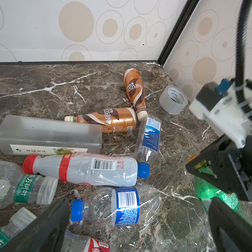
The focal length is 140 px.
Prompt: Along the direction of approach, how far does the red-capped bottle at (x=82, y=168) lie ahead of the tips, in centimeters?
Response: 13.6 centimeters.

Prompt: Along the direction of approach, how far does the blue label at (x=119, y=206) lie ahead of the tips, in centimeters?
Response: 9.6 centimeters.

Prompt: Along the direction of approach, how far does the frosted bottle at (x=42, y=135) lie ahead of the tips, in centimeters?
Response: 16.3 centimeters.

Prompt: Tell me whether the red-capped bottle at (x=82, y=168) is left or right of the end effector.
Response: Left!

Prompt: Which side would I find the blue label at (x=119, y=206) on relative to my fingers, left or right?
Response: I'd say left.

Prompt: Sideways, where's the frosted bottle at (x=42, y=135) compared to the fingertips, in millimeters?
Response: Just about 172 millimeters to the left.

